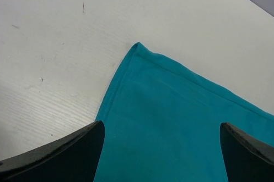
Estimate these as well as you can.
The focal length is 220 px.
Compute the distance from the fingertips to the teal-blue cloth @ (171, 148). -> Approximately 6.4 inches.
